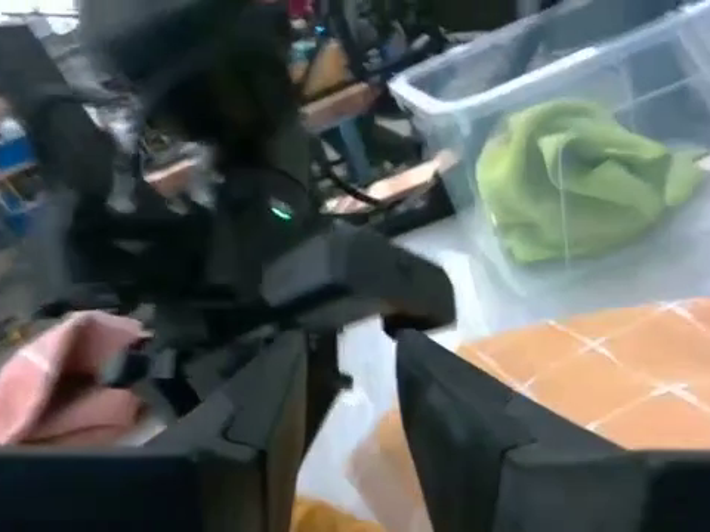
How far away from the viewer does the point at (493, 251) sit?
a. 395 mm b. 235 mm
a.

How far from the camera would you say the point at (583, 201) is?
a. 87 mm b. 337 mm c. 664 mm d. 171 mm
b.

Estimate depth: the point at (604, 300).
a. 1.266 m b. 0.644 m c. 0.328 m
c.

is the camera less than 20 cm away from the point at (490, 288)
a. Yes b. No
b.

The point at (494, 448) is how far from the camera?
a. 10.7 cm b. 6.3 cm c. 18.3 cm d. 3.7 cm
b.

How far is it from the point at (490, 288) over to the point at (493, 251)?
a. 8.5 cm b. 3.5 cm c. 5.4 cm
b.

